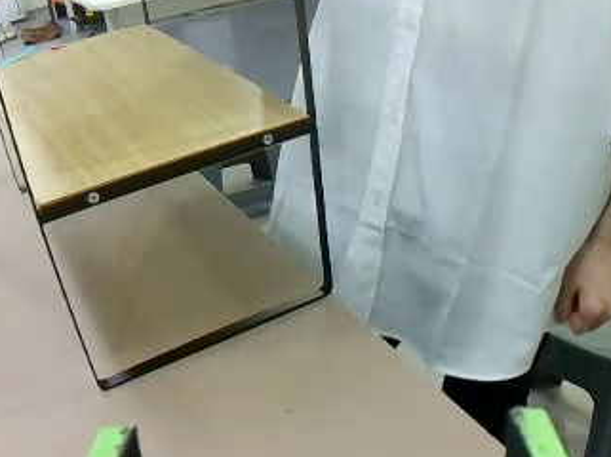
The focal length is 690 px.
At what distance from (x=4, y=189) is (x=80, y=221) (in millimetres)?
166

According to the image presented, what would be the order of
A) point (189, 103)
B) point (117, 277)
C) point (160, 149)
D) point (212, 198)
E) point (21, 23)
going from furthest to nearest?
point (21, 23)
point (212, 198)
point (117, 277)
point (189, 103)
point (160, 149)

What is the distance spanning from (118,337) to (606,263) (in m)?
0.412

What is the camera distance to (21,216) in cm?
74.2

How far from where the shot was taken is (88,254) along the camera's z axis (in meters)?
0.665

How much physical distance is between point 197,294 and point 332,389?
17.0cm

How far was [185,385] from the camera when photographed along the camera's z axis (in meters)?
0.497

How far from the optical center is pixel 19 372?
51.9 cm

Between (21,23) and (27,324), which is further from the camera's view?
(21,23)

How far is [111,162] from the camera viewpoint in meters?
0.455

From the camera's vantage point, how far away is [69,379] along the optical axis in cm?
50.8

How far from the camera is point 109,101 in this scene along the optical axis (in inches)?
22.10

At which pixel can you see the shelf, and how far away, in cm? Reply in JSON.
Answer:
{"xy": [145, 107], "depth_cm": 54.2}

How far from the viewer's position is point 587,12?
0.458 m

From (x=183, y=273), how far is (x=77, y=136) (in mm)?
174

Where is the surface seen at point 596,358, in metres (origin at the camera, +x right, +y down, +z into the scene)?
(0.495, 0.220, 1.077)

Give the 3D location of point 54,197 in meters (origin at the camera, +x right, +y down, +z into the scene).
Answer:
(-0.161, -0.021, 0.419)

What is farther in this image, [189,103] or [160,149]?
[189,103]
